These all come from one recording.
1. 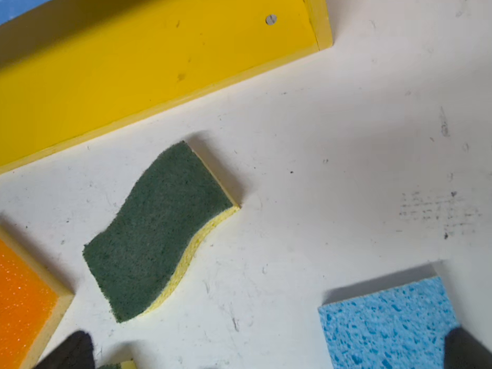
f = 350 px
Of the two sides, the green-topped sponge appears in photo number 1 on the left.
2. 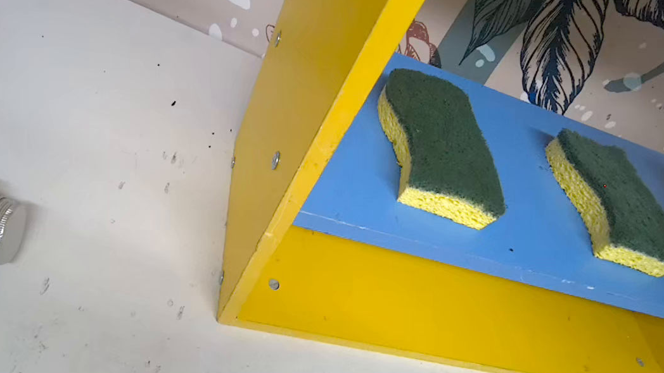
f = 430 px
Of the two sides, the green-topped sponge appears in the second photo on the right.
